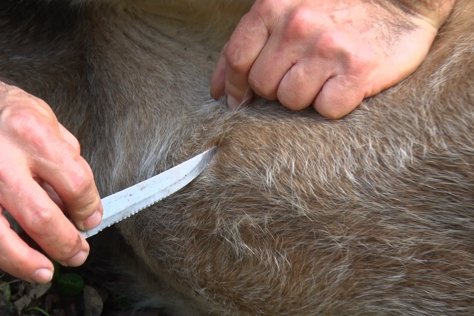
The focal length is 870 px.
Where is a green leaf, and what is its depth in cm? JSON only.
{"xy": [70, 284], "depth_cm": 73.2}
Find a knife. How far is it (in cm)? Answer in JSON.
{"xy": [149, 191], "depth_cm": 59.1}
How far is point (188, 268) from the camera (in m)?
0.632
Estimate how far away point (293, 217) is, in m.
0.594
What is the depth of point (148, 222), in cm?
65.1
